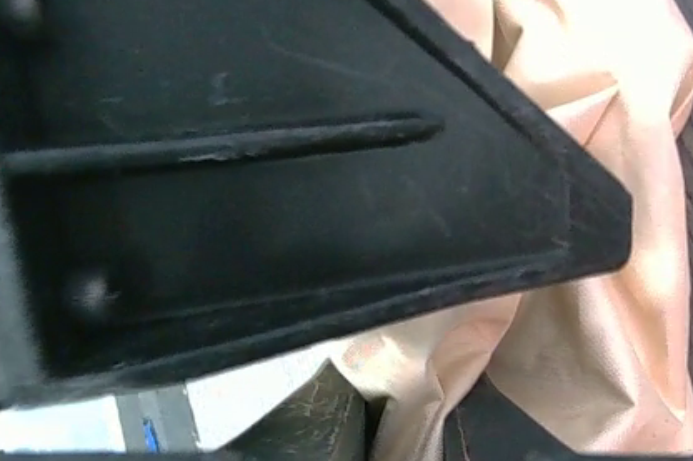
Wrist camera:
What's the sideways correction so the jaws line up with the fabric at (563, 2)? Tell me briefly.
Answer:
Something like 1.1 inches to the right.
Tell me how far into the scene the fabric at (563, 2) sits, measured from the camera. Tell me briefly.
Answer:
The depth is 4.4 inches.
